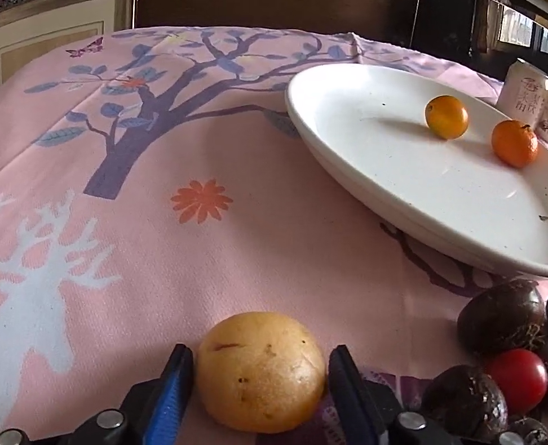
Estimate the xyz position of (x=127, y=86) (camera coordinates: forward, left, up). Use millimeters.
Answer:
(297, 138, 136)

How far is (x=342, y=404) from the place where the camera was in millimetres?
93

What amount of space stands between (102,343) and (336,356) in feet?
0.293

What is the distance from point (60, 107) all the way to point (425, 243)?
1.003 feet

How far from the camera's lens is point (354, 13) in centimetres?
94.3

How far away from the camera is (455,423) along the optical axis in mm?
81

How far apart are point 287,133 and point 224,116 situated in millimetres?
51

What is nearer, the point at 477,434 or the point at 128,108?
the point at 477,434

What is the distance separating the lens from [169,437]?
0.253ft

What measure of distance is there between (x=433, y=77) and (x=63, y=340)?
51.1 centimetres

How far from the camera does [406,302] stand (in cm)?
14.8

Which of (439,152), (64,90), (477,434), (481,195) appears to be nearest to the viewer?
(477,434)

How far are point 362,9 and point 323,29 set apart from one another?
0.484ft

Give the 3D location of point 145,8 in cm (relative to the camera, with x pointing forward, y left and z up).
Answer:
(89.0, 38.8, 69.3)

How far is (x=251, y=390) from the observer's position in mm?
91

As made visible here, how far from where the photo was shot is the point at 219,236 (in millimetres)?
165

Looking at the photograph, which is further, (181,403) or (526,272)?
(526,272)

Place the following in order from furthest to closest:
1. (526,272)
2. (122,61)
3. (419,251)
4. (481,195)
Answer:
(122,61) → (481,195) → (419,251) → (526,272)

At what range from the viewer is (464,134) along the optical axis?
0.286 meters

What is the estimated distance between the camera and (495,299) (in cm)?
11.5

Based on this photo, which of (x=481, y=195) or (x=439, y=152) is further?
(x=439, y=152)

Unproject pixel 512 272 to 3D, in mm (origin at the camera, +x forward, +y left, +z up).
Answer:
(133, -111, -19)

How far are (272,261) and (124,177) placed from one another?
10.5 cm
